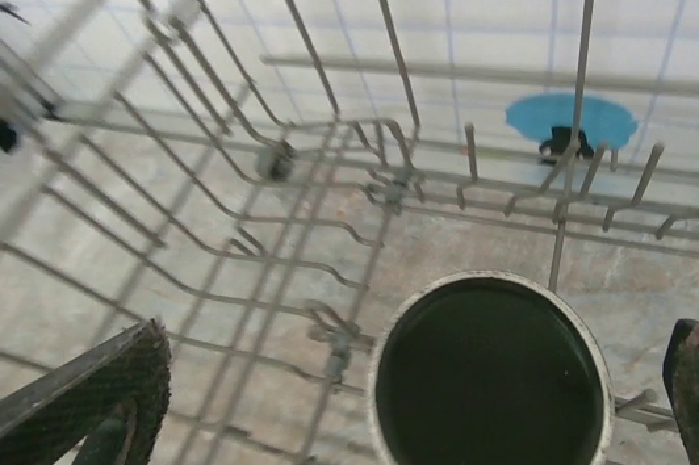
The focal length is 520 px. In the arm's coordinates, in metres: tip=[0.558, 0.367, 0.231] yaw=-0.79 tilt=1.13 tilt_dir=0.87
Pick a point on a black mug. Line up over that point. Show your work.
Black mug: at (488, 384)
Going straight down, the gripper lands at: (468, 439)
Offset right in the picture ≈ 0.008 m
Offset up in the picture ≈ 0.016 m
Picture right, in the arm's axes = (cos(yaw), sin(yaw)) = (cos(-0.79), sin(-0.79)) = (0.704, -0.710)
Picture up, in the arm's axes = (-sin(yaw), cos(yaw)) = (0.710, 0.704)
Move = offset right · picture right + offset up · picture up = 0.008 · (0.704, -0.710) + 0.016 · (0.710, 0.704) = (0.017, 0.006) m
New position = tip + move = (0.558, 0.367) + (0.017, 0.006) = (0.575, 0.373) m
Length of the move = √(0.017² + 0.006²) = 0.018 m
Lined up to begin with (within 0.02 m)? 0.018 < 0.02, so yes
